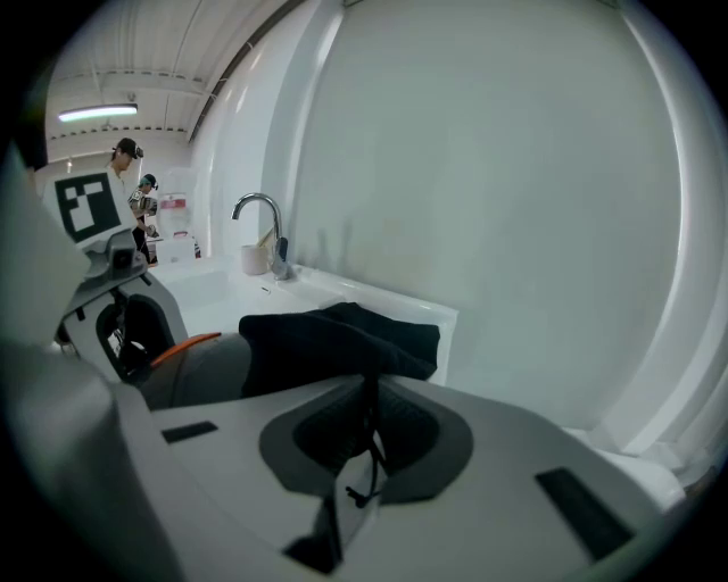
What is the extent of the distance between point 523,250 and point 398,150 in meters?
0.462

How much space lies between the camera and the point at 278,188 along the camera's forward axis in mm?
637

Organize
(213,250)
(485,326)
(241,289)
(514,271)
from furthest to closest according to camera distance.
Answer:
(213,250), (241,289), (485,326), (514,271)

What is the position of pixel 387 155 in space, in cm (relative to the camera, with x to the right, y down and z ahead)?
(6.6, -42.8, 46.6)

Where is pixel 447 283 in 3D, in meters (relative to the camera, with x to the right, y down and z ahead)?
(0.232, -0.015, 0.466)

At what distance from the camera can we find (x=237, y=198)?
0.711m

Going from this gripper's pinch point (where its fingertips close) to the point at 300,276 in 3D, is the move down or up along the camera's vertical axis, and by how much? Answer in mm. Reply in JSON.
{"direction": "up", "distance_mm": 91}

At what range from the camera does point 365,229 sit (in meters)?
0.561

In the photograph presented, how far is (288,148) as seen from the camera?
595mm

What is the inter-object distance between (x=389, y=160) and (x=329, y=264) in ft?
1.411

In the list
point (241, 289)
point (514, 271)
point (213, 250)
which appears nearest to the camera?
point (514, 271)

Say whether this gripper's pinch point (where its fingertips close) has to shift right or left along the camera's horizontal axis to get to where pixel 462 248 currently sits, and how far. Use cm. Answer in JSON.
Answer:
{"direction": "right", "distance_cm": 26.8}

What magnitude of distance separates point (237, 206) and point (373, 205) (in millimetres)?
411

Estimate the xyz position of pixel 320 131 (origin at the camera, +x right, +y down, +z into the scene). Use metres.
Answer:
(-0.197, -0.671, 0.565)

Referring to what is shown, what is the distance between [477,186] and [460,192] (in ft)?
0.160

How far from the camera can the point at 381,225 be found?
53.0 cm

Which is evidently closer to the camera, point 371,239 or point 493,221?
point 493,221

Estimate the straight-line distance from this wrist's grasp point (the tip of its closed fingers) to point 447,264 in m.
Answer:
0.439

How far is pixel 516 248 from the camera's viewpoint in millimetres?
355

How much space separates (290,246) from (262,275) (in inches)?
11.53

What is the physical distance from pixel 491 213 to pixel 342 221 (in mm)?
475

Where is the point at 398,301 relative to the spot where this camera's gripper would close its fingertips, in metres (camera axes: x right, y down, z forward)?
(0.082, -0.023, 0.290)

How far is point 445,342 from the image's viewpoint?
0.933ft

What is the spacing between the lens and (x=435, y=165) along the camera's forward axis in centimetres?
40.9

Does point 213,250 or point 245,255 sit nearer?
point 245,255

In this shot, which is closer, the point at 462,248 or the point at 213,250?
the point at 462,248

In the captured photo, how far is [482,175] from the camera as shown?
35.5 centimetres
